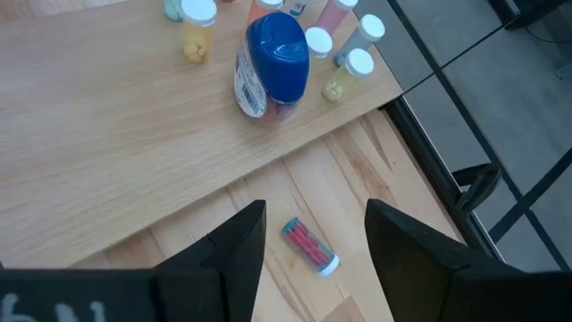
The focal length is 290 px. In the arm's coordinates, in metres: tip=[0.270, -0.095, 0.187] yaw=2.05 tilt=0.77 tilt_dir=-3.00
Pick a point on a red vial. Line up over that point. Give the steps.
Red vial: at (307, 243)
Going straight down, the gripper lands at: (247, 244)
Gap right in the picture ~ 0.067 m
Gap up in the picture ~ 0.006 m
Picture right, in the arm's axes = (cos(yaw), sin(yaw)) = (cos(2.05), sin(2.05)) = (-0.461, 0.887)
Picture up, in the arm's axes = (-sin(yaw), cos(yaw)) = (-0.887, -0.461)
Move = gap right * picture right + gap up * picture up = 0.067 * (-0.461, 0.887) + 0.006 * (-0.887, -0.461) = (-0.036, 0.057) m
New position = tip + move = (0.270, -0.095) + (-0.036, 0.057) = (0.234, -0.038) m
Length of the move = sqrt((-0.036)**2 + 0.057**2) = 0.067 m
Lined up before moving (within 0.02 m)? 0.067 >= 0.02, so no
